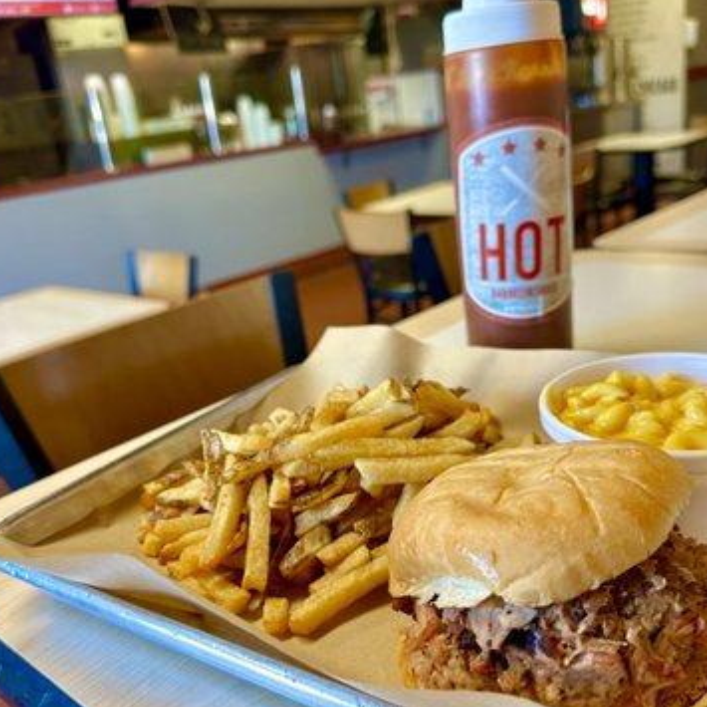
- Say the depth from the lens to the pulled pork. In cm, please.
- The camera is 35 centimetres from the pulled pork.
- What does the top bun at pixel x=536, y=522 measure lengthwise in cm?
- About 11 centimetres.
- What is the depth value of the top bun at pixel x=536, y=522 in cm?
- Looks like 36 centimetres.
